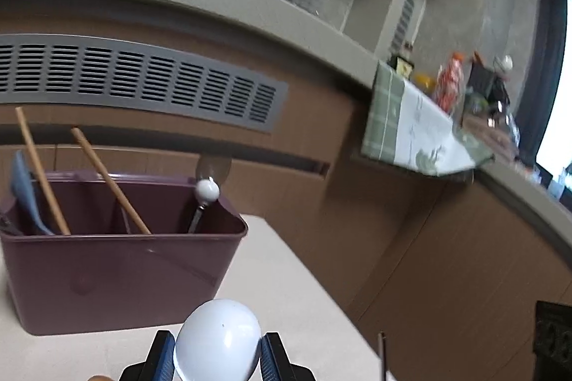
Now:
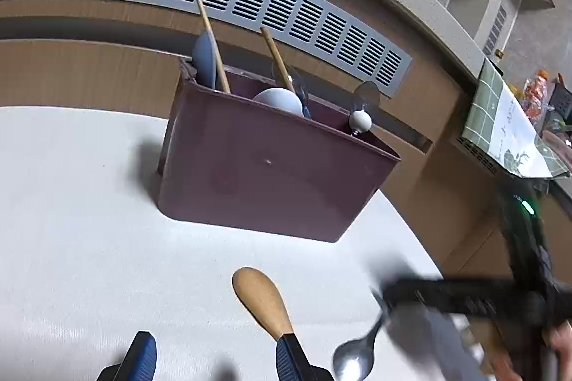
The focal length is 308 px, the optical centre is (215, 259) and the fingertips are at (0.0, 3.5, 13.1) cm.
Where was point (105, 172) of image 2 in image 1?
out of view
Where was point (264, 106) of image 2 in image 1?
[76, 238]
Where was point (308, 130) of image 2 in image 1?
[129, 243]
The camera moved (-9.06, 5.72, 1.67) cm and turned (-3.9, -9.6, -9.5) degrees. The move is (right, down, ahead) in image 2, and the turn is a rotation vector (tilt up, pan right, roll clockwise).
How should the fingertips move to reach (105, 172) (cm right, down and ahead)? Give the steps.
Same point in image 1: out of view, so can't triangulate
Estimated depth ≈ 25.0 cm
Right of the camera ≈ -9.7 cm
Down from the camera ≈ -7.6 cm
Offset = (right, down, depth) − fingertips = (-9.7, -7.6, 25.0) − (0.0, 3.5, 13.1) = (-9.7, -11.1, 11.9) cm
Is that point where the fingertips would close? no
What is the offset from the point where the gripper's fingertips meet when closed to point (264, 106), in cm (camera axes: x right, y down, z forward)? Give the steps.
Same point in image 1: (76, 238)
Lens distortion: too large to triangulate
Estimated depth ≈ 17.1 cm
Right of the camera ≈ 3.0 cm
Down from the camera ≈ -9.3 cm
Offset = (right, down, depth) − fingertips = (3.0, -9.3, 17.1) − (0.0, 3.5, 13.1) = (3.0, -12.8, 4.0) cm
Is that point where the fingertips would close? no
